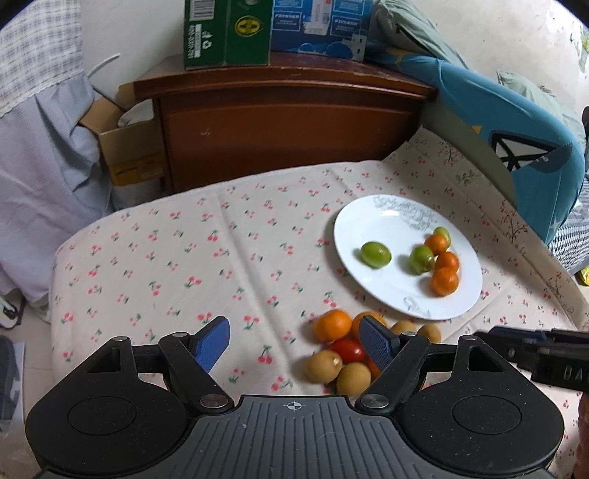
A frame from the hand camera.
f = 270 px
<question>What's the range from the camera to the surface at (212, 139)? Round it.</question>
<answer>37 centimeters</answer>
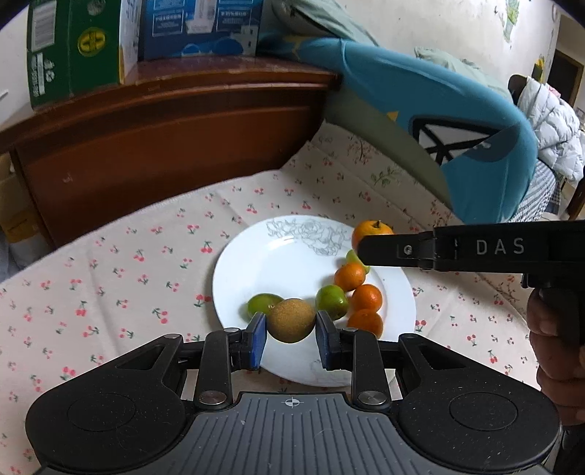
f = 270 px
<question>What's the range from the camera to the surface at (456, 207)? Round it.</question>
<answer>27 centimeters</answer>
